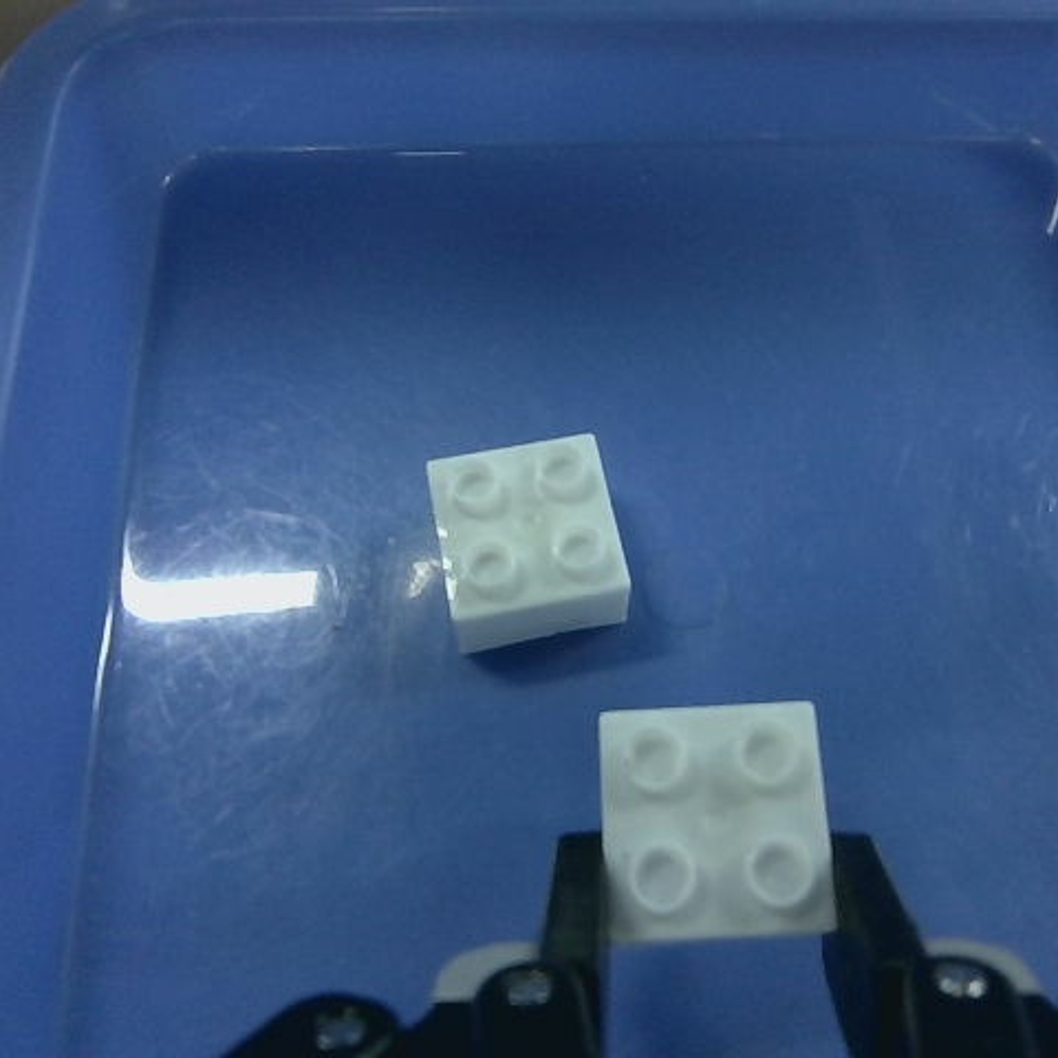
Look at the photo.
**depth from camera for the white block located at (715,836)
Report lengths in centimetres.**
Approximately 14.6 cm

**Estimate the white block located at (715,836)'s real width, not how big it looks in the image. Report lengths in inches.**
Approximately 1.2 in

